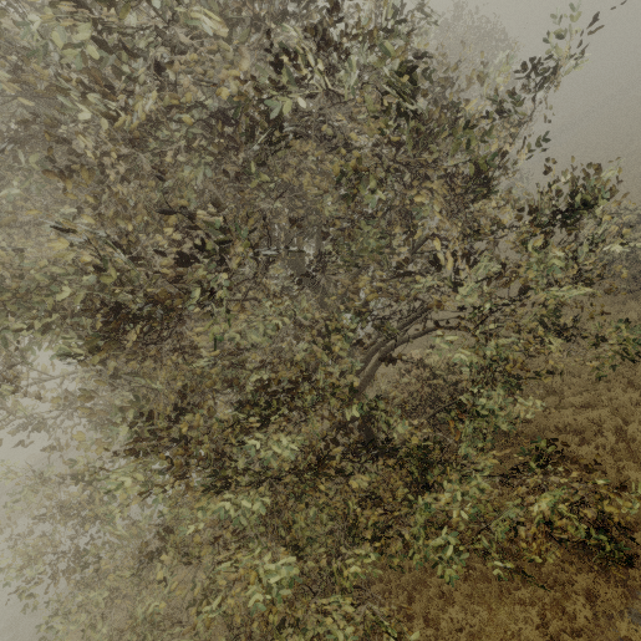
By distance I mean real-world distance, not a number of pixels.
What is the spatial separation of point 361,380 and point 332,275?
145 inches

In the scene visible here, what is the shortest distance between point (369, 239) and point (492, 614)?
30.5 feet

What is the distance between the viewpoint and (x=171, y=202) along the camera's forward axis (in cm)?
462

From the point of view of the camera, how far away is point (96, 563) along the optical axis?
908 centimetres

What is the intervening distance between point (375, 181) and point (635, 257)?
17.8 meters

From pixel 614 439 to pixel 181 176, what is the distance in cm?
1307

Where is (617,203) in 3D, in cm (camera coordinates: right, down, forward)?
(409, -160, 535)

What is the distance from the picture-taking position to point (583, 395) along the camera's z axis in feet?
44.5

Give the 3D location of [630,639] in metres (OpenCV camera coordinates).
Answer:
(6.22, 6.39, 7.77)

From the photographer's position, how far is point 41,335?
196 inches

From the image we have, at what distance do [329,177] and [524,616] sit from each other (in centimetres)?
1055

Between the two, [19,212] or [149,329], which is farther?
[19,212]

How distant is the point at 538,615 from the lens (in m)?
8.98

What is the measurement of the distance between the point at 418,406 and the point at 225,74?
11.8 m

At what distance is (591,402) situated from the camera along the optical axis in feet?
42.3

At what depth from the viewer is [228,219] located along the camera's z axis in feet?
17.6

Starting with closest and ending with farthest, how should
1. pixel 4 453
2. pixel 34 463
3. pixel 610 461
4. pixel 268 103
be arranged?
pixel 268 103 < pixel 610 461 < pixel 34 463 < pixel 4 453

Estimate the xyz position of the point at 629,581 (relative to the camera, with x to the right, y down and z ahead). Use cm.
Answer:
(672, 569, 845)

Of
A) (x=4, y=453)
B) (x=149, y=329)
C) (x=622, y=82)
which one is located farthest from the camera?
(x=622, y=82)

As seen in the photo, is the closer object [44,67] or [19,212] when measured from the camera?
[44,67]

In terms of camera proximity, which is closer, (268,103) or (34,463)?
(268,103)

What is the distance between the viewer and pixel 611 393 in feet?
42.0
